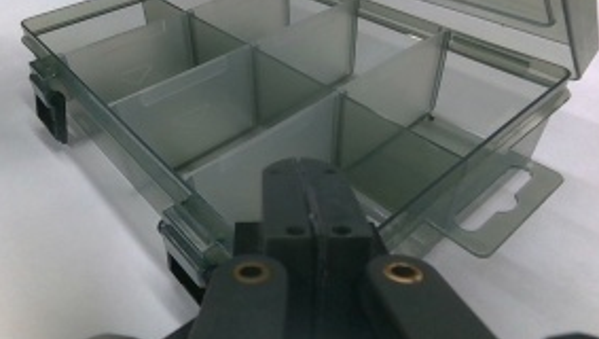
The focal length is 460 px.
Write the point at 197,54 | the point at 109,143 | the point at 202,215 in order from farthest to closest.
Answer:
the point at 197,54 > the point at 109,143 > the point at 202,215

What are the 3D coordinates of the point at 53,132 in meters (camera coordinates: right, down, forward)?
(-0.110, -0.017, 0.196)

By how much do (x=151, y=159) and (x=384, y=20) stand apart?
5.04 inches

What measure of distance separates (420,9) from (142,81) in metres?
0.125

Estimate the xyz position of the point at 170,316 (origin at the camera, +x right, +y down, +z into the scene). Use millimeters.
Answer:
(-40, 46, 139)

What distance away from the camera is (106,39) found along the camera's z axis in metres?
0.190

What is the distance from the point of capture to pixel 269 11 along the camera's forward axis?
24.4cm

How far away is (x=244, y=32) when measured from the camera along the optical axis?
0.782ft

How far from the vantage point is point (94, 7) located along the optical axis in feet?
0.744

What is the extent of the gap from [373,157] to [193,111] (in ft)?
0.235

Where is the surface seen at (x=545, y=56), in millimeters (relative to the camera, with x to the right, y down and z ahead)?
(83, -39, 164)

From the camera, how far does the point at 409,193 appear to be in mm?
154

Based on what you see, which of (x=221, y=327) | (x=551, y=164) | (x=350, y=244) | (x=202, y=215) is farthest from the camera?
(x=551, y=164)

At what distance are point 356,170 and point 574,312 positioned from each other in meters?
0.078

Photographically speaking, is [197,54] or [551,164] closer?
[551,164]

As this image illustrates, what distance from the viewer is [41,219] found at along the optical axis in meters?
0.170

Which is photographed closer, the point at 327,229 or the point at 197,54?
the point at 327,229

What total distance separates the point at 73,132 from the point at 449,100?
172mm

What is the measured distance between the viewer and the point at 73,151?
0.655 ft

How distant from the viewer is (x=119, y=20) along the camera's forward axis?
0.234 m

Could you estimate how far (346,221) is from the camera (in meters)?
0.082

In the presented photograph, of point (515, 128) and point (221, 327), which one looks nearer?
point (221, 327)

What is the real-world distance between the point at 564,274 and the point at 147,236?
14.0cm
